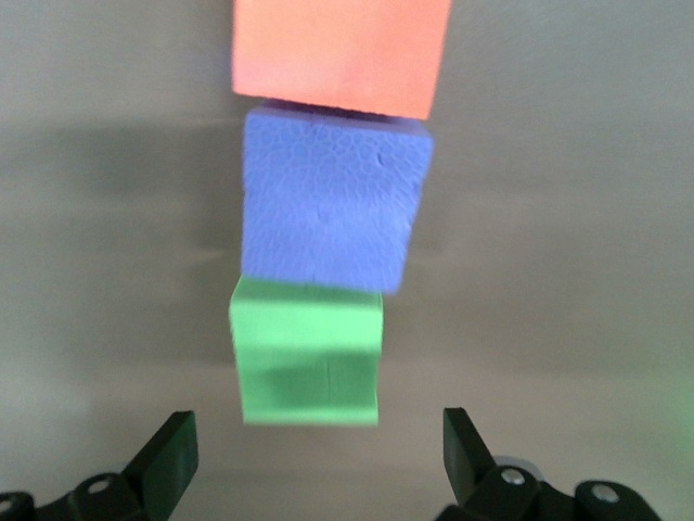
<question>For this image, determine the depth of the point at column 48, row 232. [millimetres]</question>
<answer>204 millimetres</answer>
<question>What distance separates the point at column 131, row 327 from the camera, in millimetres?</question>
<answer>230 millimetres</answer>
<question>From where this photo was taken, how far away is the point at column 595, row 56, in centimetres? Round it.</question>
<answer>17 centimetres</answer>
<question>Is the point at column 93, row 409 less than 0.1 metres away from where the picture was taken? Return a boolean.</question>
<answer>false</answer>
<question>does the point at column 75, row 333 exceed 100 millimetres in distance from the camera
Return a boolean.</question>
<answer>true</answer>
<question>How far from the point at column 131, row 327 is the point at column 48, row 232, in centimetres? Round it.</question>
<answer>6 centimetres</answer>
